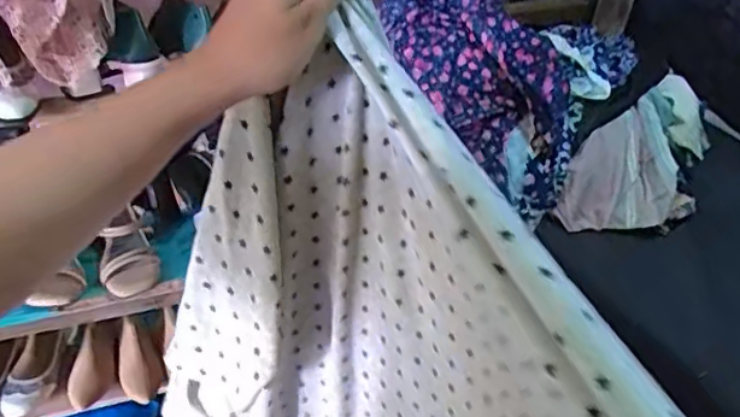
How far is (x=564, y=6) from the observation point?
1.456m

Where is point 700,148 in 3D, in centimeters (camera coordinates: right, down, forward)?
(47.4, -8.6, 98.0)

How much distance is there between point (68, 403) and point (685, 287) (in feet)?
3.567

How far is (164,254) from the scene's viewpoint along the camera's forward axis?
3.724 ft

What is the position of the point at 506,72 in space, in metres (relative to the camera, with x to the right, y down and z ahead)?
(0.166, -0.165, 0.829)

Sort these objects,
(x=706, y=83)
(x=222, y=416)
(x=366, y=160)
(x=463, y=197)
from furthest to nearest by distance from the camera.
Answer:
(x=706, y=83)
(x=222, y=416)
(x=366, y=160)
(x=463, y=197)

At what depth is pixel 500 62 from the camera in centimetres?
83.6

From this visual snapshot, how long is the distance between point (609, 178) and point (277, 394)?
1.582ft

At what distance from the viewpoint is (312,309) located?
0.581 metres

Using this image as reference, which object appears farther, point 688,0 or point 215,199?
point 688,0

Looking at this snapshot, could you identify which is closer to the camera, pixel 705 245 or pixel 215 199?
pixel 215 199

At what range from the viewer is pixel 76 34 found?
87.9cm

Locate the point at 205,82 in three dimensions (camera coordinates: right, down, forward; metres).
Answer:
(-0.091, -0.070, 0.380)

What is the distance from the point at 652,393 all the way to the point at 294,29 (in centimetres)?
25.8

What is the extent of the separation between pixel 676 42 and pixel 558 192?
809mm

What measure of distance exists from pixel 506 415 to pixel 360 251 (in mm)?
168

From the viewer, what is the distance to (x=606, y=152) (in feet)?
2.810

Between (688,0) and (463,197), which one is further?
(688,0)

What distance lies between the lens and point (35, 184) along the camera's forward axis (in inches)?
12.97

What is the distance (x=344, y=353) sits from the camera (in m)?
0.574

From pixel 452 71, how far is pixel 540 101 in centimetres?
11.1

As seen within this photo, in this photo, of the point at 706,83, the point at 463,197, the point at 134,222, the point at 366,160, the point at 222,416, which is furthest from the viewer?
the point at 706,83

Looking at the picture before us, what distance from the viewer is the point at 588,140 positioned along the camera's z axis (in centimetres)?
85.4
